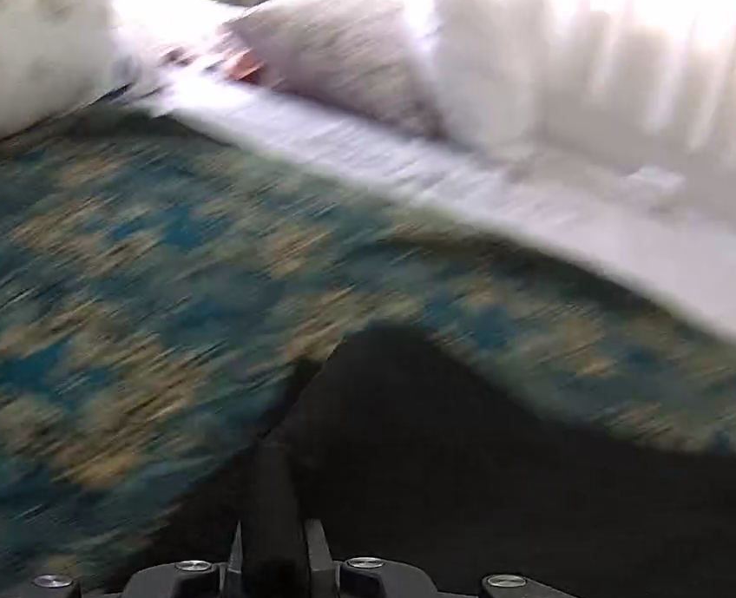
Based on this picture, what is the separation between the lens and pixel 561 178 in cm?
122.1

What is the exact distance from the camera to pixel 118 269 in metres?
0.39

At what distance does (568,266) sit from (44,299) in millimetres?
452

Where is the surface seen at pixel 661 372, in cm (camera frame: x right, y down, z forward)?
(24.1, 5.4, 48.9)

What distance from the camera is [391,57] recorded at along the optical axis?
1.15m

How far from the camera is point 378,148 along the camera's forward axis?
3.139 ft

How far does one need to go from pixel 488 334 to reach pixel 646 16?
4.999ft

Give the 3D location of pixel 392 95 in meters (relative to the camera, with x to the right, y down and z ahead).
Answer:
(0.051, -0.369, 1.134)

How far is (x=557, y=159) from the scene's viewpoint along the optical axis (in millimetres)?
1444

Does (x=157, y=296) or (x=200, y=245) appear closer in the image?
(x=157, y=296)

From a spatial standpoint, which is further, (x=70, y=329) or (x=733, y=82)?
(x=733, y=82)

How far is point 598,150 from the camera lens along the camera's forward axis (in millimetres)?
1680

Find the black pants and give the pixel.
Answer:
(546, 491)

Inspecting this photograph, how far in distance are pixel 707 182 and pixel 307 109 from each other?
1159mm

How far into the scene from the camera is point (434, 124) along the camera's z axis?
1164 mm

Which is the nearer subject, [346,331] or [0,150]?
[346,331]

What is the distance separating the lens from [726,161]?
1.58 metres

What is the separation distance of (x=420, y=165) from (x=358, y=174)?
0.18m
